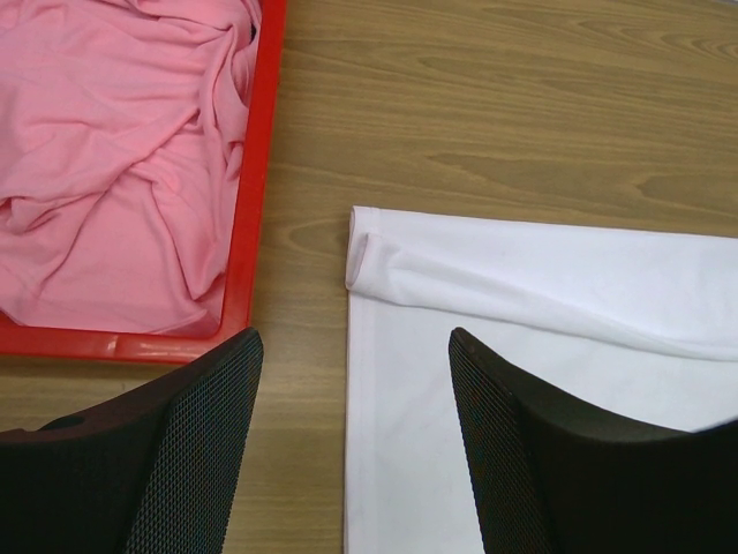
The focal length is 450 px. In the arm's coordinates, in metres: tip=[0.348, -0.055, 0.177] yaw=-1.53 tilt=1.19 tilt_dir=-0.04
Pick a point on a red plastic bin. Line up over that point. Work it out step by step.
Red plastic bin: pixel (29, 341)
Where the gripper would land: (317, 384)
Offset right in the image ≈ -0.139 m
Offset up in the image ≈ 0.011 m
Image right, in the arm's axes = (cos(yaw), sin(yaw)) = (cos(-1.53), sin(-1.53)) = (0.041, -0.999)
Image up, in the arm's axes = (-sin(yaw), cos(yaw)) = (0.999, 0.041)
Move = offset right × image right + offset up × image up = -0.139 × (0.041, -0.999) + 0.011 × (0.999, 0.041) = (0.005, 0.139) m
New position = tip + move = (0.348, -0.055) + (0.005, 0.139) = (0.353, 0.084) m
Distance to move = √(0.005² + 0.139²) = 0.139 m
Already lined up (within 0.02 m)? 0.139 ≥ 0.02, so no
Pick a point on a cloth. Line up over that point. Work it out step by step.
Cloth: pixel (123, 92)
Where the gripper would land: (317, 384)
Offset right in the image ≈ -0.145 m
Offset up in the image ≈ 0.198 m
Image right, in the arm's axes = (cos(yaw), sin(yaw)) = (cos(-1.53), sin(-1.53)) = (0.041, -0.999)
Image up, in the arm's axes = (-sin(yaw), cos(yaw)) = (0.999, 0.041)
Move = offset right × image right + offset up × image up = -0.145 × (0.041, -0.999) + 0.198 × (0.999, 0.041) = (0.192, 0.153) m
New position = tip + move = (0.348, -0.055) + (0.192, 0.153) = (0.540, 0.098) m
Distance to move = √(0.192² + 0.153²) = 0.246 m
Already lined up (within 0.02 m)? 0.246 ≥ 0.02, so no
